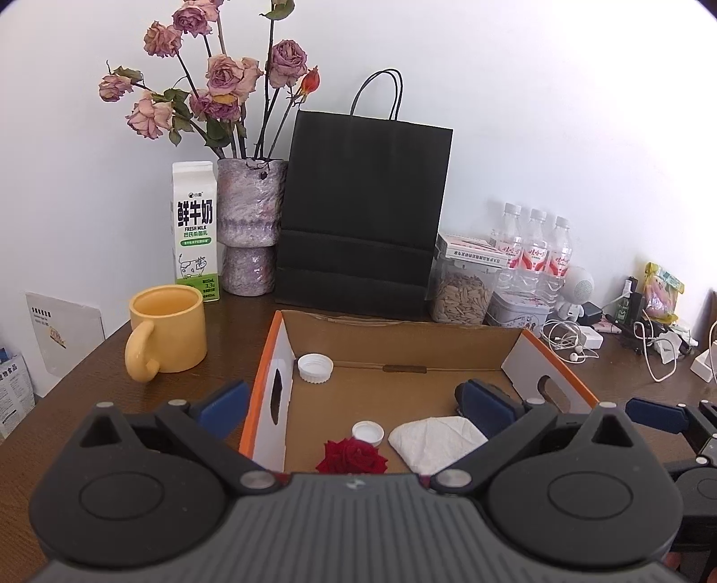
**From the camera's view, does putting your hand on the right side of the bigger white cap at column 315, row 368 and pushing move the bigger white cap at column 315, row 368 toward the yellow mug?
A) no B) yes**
B)

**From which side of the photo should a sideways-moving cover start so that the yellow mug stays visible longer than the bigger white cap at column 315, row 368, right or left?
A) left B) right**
B)

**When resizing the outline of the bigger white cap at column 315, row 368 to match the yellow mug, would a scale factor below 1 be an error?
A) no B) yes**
B)

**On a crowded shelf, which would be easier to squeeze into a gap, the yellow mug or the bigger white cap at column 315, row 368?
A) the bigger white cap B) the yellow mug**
A)

